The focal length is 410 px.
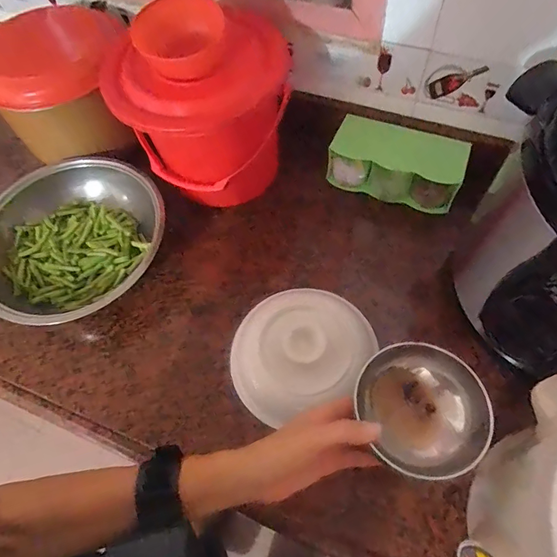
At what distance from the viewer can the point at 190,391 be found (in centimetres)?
54.7

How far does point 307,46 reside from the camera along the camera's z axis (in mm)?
621

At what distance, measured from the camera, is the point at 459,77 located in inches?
22.21

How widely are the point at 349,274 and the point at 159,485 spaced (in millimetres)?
391

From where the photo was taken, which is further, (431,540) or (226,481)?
(431,540)

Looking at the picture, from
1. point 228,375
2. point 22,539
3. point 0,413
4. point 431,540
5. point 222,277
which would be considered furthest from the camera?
point 0,413

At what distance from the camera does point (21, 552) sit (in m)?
0.326

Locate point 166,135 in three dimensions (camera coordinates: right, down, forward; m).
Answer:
(-0.133, -0.170, 0.490)

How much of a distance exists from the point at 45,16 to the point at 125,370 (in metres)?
0.562

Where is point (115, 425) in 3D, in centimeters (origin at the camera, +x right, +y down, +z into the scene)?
(-21.2, 19.2, 53.3)

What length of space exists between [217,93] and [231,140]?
5.4 centimetres

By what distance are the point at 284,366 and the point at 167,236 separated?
0.306 m

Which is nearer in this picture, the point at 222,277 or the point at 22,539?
the point at 22,539

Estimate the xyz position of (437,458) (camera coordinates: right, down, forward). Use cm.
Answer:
(14.3, 16.2, 36.5)

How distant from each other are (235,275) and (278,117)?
0.233m

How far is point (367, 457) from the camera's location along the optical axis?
1.276 feet

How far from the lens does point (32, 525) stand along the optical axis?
1.056 feet

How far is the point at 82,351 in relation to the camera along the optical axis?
58.8 centimetres

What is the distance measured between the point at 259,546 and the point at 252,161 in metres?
1.019

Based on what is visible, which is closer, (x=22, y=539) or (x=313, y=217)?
(x=22, y=539)

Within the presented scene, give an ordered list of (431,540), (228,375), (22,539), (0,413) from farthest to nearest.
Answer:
(0,413) > (228,375) > (431,540) > (22,539)

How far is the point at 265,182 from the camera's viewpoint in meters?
0.661

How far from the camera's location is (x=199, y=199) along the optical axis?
652 mm
